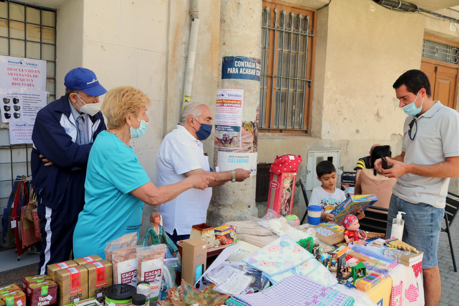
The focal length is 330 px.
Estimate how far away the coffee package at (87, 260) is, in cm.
152.0
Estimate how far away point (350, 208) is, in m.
2.711
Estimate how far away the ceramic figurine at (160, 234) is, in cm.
187.3
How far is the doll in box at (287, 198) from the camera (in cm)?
294.7
